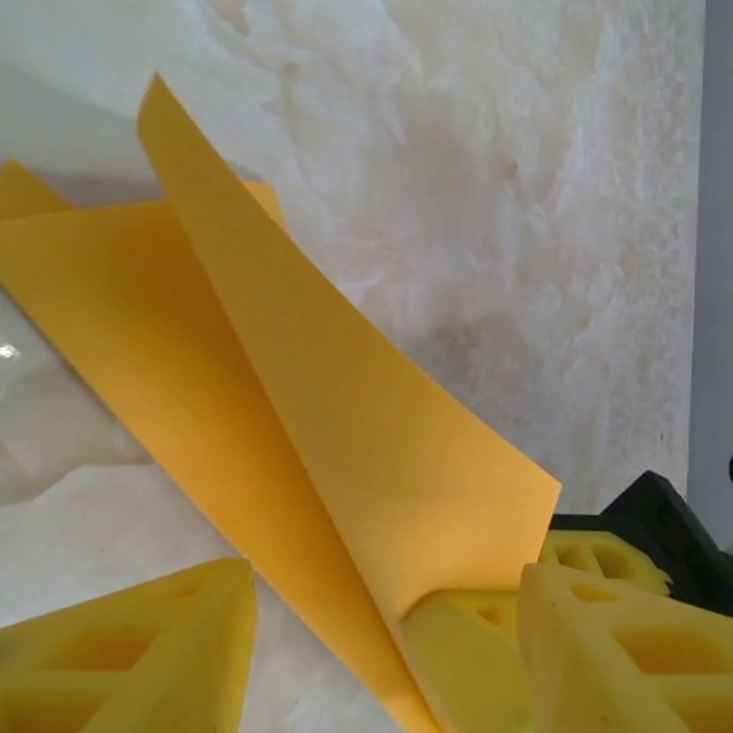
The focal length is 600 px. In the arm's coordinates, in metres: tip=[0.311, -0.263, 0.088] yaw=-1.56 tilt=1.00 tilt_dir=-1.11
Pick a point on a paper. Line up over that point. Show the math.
Paper: at (368, 495)
Spot straight below the gripper: (129, 505)
Gap right in the picture ~ 0.018 m
Gap up in the picture ~ 0.008 m
Picture right, in the arm's axes = (cos(yaw), sin(yaw)) = (cos(-1.56), sin(-1.56)) = (0.011, -1.000)
Picture up, in the arm's axes = (-sin(yaw), cos(yaw)) = (1.000, 0.011)
Move = gap right * picture right + gap up * picture up = 0.018 * (0.011, -1.000) + 0.008 * (1.000, 0.011) = (0.008, -0.018) m
Target = tip + move = (0.311, -0.263) + (0.008, -0.018) = (0.319, -0.281) m
Length of the move = sqrt(0.008**2 + (-0.018)**2) = 0.01970 m
Lined up to begin with (within 0.02 m)? 0.01970 < 0.02, so yes
